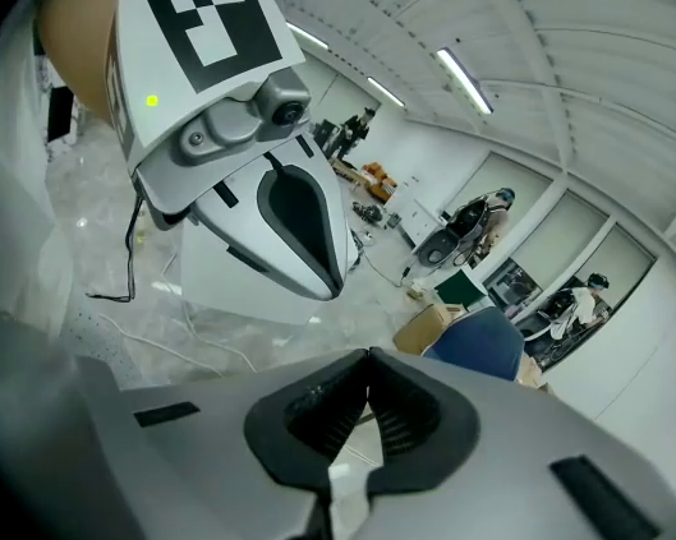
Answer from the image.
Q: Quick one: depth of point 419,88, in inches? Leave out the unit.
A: 124.5
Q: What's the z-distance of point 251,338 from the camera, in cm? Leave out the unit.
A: 100.8
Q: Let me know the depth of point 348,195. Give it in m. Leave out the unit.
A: 4.037
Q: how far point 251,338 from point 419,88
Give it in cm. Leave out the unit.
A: 554.7
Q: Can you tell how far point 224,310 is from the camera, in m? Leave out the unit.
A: 1.033
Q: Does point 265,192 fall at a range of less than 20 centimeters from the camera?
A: Yes
